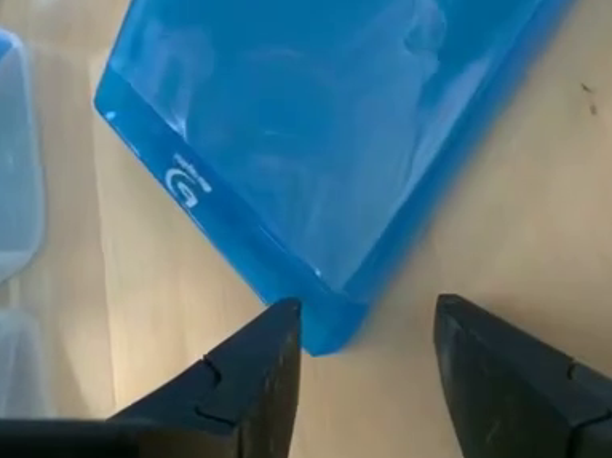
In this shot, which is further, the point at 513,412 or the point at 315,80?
the point at 315,80

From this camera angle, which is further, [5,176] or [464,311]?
[5,176]

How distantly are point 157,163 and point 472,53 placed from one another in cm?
10.5

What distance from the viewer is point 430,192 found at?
4.65 inches

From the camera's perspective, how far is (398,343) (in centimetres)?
12.3

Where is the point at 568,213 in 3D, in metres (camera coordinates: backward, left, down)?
(-0.101, -0.052, -0.003)

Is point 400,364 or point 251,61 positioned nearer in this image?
point 400,364

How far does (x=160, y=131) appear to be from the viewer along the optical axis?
0.568ft

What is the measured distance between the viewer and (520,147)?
4.25 inches

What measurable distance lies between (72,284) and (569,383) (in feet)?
0.675

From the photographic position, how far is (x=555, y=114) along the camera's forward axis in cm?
10.4

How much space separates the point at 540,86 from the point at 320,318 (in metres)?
0.073

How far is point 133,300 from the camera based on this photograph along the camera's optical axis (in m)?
0.193

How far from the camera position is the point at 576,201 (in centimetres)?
10.0

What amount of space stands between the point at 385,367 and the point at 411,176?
46 millimetres

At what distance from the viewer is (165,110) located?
0.173 meters

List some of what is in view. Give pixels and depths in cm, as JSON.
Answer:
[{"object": "case", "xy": [326, 123], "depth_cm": 13.4}]

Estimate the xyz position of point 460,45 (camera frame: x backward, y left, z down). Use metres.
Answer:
(-0.113, -0.034, -0.040)
